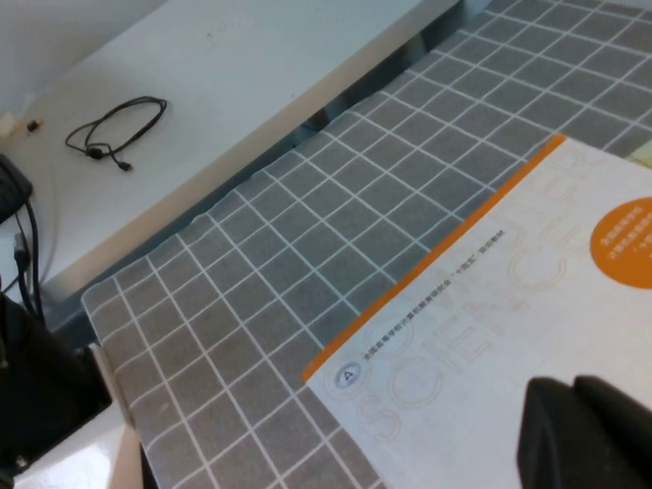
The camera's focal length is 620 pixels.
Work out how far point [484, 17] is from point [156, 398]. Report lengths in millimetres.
Just about 548 millimetres.
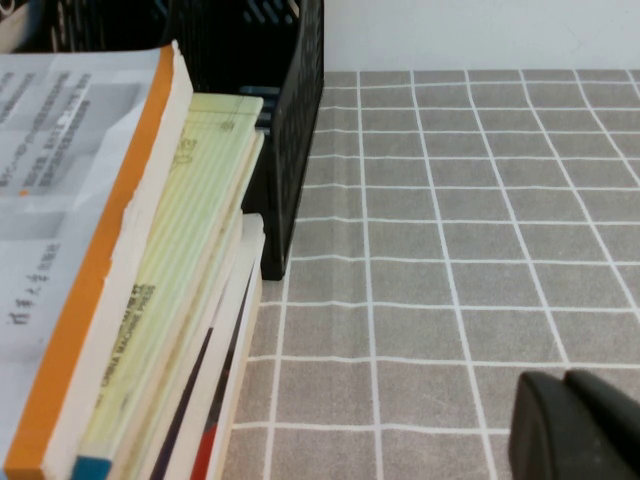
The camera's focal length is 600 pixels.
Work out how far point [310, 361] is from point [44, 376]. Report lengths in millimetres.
Just about 192 millimetres.
